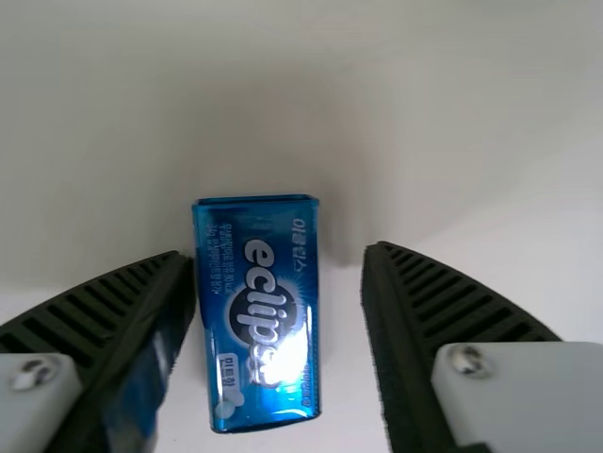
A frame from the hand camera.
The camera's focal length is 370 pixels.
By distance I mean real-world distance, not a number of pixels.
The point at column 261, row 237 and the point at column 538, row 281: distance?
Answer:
11.4cm
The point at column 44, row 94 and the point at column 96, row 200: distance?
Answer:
3.1cm
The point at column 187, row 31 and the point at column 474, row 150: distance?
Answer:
9.8cm
